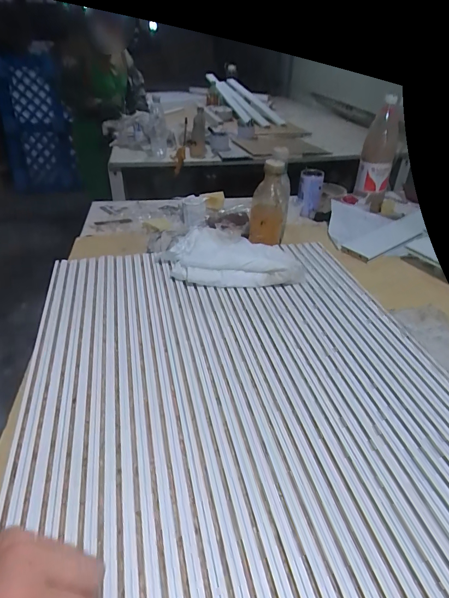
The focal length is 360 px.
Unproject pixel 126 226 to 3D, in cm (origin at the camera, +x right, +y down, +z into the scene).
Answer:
(-25.5, -18.8, 94.9)

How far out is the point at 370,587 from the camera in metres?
0.279

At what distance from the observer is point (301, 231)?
3.221 ft

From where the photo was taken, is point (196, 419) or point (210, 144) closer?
point (196, 419)

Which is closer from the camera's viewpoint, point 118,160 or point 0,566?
point 0,566

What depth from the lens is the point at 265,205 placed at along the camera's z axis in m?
0.750

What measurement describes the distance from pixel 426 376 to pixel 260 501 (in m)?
0.285

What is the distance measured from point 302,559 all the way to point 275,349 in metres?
0.245

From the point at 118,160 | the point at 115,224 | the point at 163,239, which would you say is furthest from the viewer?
the point at 118,160

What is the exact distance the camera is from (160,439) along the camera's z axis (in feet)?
1.233

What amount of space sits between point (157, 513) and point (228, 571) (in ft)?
0.245

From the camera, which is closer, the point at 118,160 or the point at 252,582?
the point at 252,582

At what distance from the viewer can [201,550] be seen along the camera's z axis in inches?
11.59

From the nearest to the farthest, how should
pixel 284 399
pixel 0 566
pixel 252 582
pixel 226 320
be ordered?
pixel 0 566
pixel 252 582
pixel 284 399
pixel 226 320

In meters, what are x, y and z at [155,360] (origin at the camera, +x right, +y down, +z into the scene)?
(-0.086, 0.078, 0.458)

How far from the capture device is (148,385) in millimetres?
427

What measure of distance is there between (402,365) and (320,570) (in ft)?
0.942

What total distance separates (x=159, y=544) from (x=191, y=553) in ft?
0.092

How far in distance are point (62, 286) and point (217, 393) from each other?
31.5 centimetres

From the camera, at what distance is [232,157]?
1473 mm

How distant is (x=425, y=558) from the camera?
0.298 metres

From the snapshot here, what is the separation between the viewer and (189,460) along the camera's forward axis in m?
0.358

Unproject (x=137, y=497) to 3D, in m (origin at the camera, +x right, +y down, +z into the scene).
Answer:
(-0.078, 0.178, 0.326)
